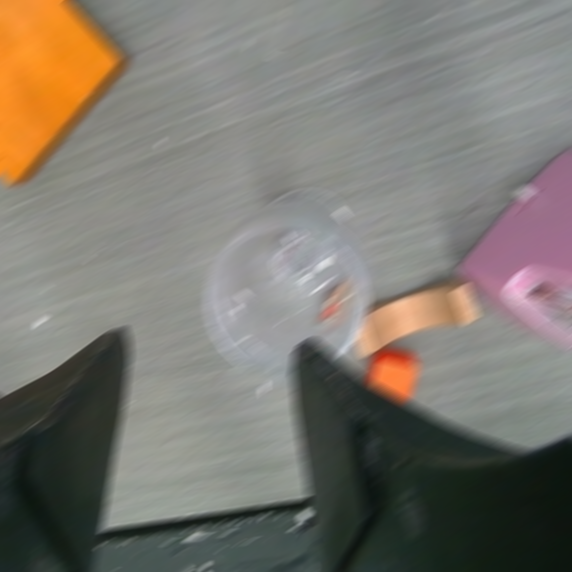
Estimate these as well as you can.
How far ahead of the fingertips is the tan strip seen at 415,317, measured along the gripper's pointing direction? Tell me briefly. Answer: Roughly 11.8 cm ahead of the tips.
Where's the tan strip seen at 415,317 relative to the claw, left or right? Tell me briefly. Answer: Right, I think.
